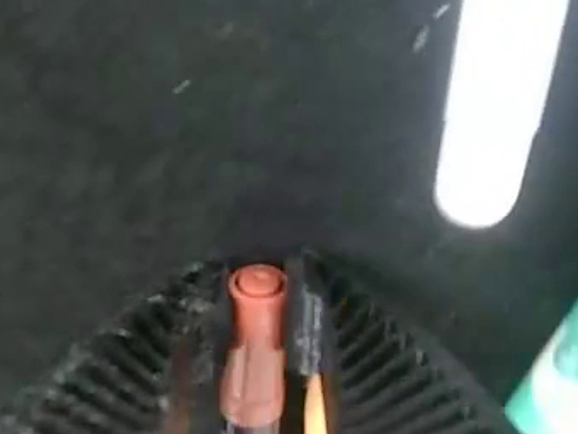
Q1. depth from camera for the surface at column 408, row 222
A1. around 123 millimetres

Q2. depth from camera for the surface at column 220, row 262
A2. around 128 millimetres

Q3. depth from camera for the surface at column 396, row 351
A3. around 107 millimetres

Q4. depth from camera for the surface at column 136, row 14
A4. around 108 millimetres

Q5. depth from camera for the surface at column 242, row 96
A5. around 113 millimetres

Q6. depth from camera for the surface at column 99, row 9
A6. around 108 millimetres

